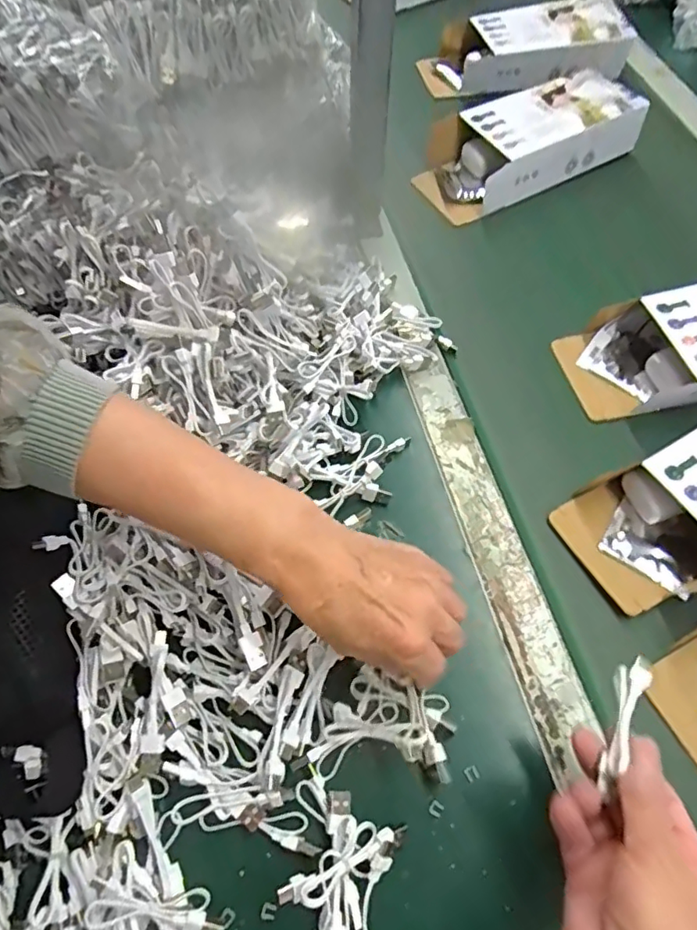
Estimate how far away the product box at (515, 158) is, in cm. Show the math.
Opposite edges: (417, 189), (639, 94)
Actual size ≈ 27.2 cm
Size in the image = √((639 - 417)² + (189 - 94)²) = 241 px
Focal length ≈ 560 px
Depth = focal length × actual size / size in the image = 560 × 27.2 / 241 = 63.2 cm
